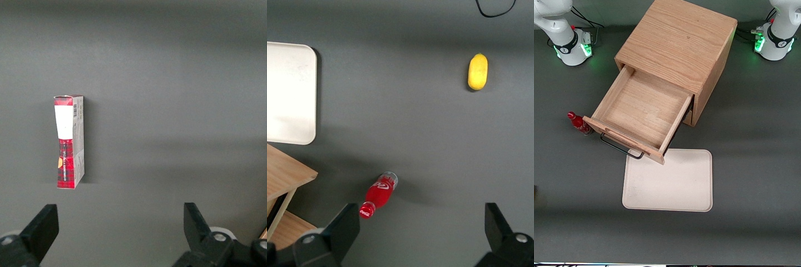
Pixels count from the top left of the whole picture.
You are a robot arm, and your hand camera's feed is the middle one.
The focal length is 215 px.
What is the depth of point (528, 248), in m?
0.09
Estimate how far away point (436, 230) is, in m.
0.63
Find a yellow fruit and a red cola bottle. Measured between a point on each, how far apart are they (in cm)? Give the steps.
Yellow fruit: pixel (478, 72), depth ≈ 51.8 cm
Red cola bottle: pixel (379, 194), depth ≈ 48.5 cm
Difference across the image ≈ 36.9 cm
Depth difference = 51.8 - 48.5 = 3.3 cm
Total distance = sqrt(difference across the image^2 + depth difference^2) = sqrt(36.9^2 + 3.3^2) = 37.0 cm
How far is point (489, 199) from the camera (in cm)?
61.6
